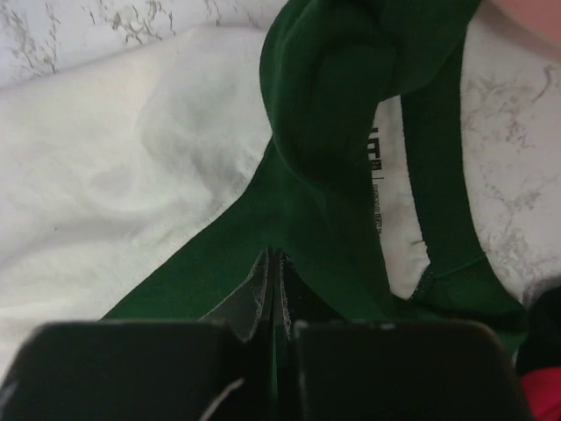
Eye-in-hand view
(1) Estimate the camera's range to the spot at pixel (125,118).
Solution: That's 6.9 in.
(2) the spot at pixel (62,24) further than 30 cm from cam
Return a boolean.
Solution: false
